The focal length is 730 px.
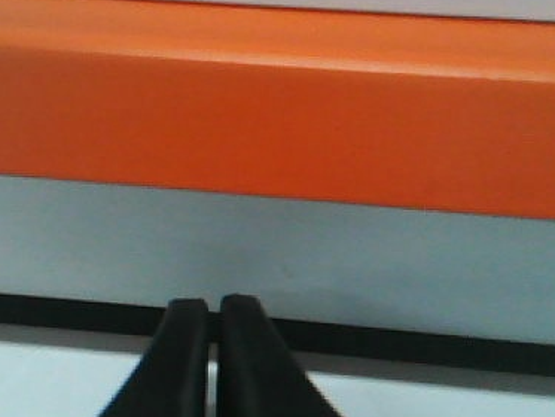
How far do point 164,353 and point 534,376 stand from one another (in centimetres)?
8.8

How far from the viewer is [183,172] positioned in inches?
4.47

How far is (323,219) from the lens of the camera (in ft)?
0.470

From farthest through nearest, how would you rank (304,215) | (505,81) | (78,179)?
(304,215), (78,179), (505,81)

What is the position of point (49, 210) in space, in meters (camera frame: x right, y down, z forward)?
(-0.045, 0.000, 0.145)

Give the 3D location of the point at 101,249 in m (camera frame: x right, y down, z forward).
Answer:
(-0.036, 0.008, 0.150)

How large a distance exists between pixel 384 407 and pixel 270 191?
5.4 centimetres

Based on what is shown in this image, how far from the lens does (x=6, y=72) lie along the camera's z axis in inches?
3.96

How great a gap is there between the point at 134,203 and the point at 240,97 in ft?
0.161

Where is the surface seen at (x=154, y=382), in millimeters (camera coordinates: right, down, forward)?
(-14, 20, 87)

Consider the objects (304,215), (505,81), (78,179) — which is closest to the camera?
(505,81)

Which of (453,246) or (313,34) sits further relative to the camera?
(453,246)

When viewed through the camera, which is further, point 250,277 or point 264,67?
point 250,277

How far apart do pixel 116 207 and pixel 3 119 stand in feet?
0.137

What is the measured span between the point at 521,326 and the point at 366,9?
0.257ft

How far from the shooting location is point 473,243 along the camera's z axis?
5.66 inches

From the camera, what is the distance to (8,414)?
14.6 centimetres

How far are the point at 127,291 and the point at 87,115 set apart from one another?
0.200 feet

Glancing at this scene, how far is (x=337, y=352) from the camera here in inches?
6.18

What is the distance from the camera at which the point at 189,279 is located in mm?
154

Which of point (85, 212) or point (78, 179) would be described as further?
point (85, 212)

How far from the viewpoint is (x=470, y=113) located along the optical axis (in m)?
0.099

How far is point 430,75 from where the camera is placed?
0.097 meters
